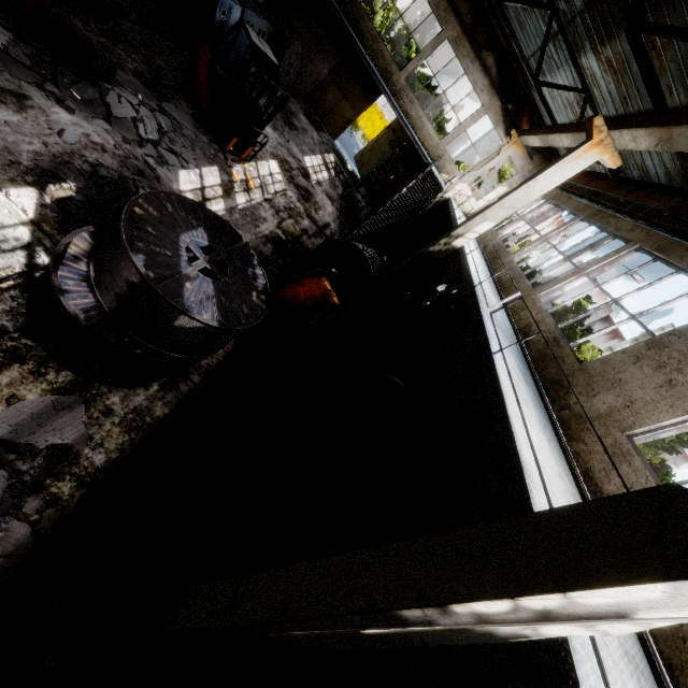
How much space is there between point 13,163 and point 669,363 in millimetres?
10718

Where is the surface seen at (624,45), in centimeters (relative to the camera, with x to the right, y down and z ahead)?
(724, -771, 889)

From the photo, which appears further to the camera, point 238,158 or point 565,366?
point 238,158

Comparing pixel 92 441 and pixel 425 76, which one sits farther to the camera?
pixel 425 76

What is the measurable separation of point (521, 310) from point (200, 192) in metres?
9.18

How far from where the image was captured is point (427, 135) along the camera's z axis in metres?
19.7

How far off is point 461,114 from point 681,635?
7313 cm

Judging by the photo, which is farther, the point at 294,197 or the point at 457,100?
the point at 457,100

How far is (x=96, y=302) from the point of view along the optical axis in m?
4.07

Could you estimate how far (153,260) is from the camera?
3.85m

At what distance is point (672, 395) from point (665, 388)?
170 mm

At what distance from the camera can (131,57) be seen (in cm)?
849

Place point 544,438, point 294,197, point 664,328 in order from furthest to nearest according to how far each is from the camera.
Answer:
1. point 664,328
2. point 294,197
3. point 544,438

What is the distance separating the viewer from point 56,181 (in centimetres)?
538

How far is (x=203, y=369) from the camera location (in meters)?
5.91

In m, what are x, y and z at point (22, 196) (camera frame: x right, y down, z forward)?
(-4.54, -2.08, 4.85)

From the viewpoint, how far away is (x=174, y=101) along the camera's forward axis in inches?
358

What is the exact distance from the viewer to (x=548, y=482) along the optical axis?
3758 millimetres

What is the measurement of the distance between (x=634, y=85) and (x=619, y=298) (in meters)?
6.30

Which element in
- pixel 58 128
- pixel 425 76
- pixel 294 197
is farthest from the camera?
pixel 425 76

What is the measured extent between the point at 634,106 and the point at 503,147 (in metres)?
7.09

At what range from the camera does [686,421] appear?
5.02m

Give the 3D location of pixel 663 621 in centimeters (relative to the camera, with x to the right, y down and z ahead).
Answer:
(158, 137, 170)
